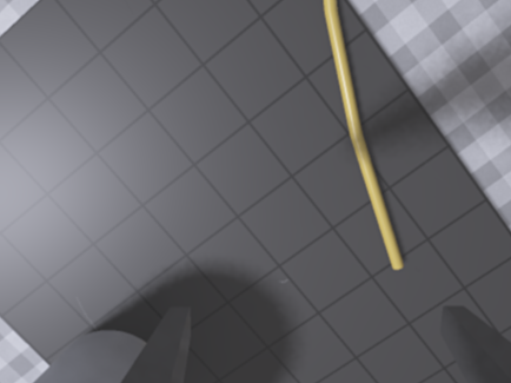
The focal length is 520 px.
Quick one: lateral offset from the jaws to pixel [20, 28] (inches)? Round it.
5 inches left.
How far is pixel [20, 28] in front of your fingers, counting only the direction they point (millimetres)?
Approximately 109 millimetres.
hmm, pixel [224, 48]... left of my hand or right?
Left.
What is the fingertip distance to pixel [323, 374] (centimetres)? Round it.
Approximately 14 centimetres.
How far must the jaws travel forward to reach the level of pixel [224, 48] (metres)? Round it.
Approximately 0.11 metres.
